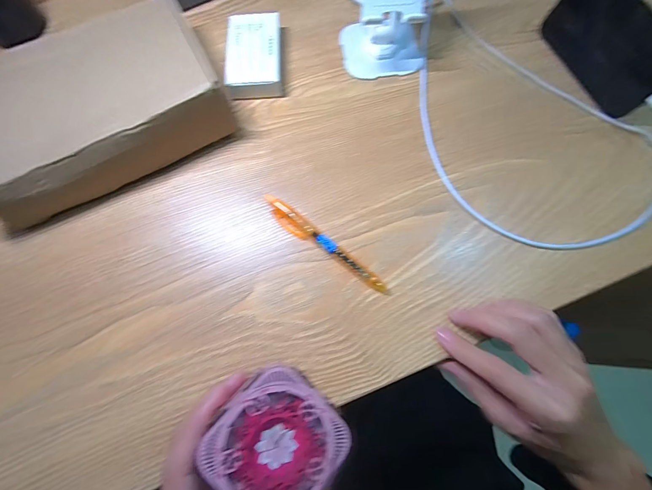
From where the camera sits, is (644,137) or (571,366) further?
(644,137)

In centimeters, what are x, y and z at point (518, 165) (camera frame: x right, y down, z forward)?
(19.6, -8.0, 30.3)

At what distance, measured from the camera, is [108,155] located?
26.6 centimetres

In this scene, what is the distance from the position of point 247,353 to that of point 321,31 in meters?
0.370

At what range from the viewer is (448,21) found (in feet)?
1.194

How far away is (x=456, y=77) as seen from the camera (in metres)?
0.338

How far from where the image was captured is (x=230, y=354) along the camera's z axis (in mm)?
246

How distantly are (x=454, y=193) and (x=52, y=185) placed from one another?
36.0 centimetres

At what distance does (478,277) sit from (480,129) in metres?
0.163

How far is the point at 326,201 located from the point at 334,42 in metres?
0.209

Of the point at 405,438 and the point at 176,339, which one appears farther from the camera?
the point at 405,438

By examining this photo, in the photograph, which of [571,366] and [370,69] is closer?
[571,366]

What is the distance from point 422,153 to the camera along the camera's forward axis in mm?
304

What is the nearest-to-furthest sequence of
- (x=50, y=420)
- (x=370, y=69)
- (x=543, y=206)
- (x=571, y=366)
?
(x=571, y=366) → (x=50, y=420) → (x=543, y=206) → (x=370, y=69)

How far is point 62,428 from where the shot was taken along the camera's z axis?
0.232 metres

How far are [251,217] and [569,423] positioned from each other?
0.932 ft

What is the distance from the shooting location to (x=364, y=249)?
0.272 meters

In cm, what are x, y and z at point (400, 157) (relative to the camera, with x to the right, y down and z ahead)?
(7.6, -8.9, 30.5)

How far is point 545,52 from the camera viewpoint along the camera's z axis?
34.8cm

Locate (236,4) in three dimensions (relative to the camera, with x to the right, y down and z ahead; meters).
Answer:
(-0.114, -0.308, 0.383)

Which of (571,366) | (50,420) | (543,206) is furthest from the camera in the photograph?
(543,206)

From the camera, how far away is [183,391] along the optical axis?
0.784 feet

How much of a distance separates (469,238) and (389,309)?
0.329 feet
